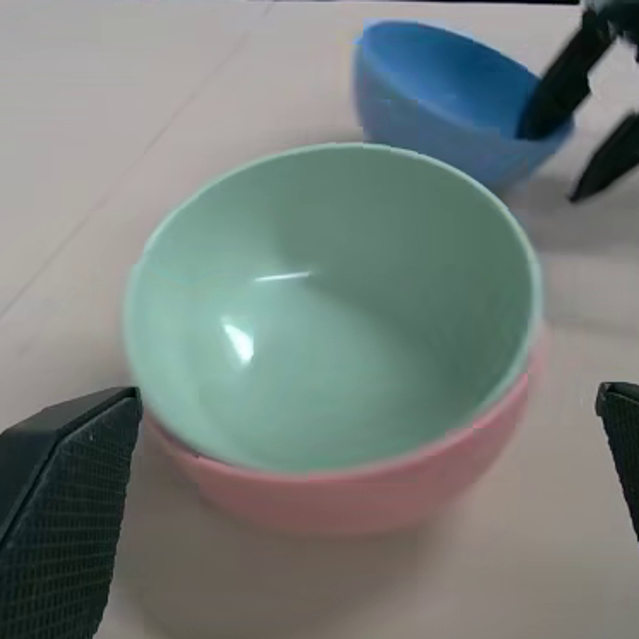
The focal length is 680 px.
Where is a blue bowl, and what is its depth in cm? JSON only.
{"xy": [466, 98], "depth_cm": 38.9}
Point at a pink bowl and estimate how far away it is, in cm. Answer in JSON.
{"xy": [398, 492], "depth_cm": 17.1}
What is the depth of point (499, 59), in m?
0.377
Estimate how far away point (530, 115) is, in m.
0.349
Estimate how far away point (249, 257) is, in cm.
26.0
